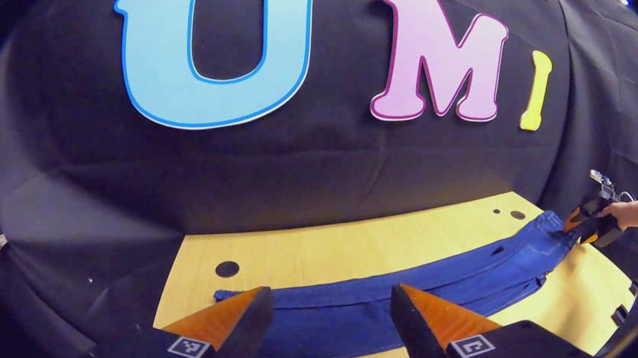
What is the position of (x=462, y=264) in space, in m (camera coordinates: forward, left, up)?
(0.458, -0.324, -0.223)

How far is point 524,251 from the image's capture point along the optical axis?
0.449m

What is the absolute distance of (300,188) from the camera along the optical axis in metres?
0.505

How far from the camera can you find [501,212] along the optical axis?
646 mm

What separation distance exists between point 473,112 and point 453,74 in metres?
0.123

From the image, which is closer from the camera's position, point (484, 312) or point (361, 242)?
point (484, 312)

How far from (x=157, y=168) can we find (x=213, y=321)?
1.332 ft

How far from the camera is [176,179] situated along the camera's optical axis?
0.420 m

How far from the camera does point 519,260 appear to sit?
0.427 metres

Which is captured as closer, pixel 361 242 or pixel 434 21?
pixel 434 21

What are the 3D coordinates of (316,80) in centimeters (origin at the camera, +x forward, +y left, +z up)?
(36.9, 0.5, 18.0)

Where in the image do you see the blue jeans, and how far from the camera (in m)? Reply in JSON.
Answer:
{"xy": [453, 274], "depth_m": 0.434}

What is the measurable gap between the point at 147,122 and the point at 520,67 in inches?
34.10

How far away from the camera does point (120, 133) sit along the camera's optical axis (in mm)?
332

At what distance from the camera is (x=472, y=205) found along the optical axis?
0.692m

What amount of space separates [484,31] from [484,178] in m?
0.485

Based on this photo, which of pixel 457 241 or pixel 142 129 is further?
pixel 457 241

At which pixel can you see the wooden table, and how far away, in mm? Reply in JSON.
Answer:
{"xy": [337, 244], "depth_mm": 558}

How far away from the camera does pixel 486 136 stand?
0.524 m
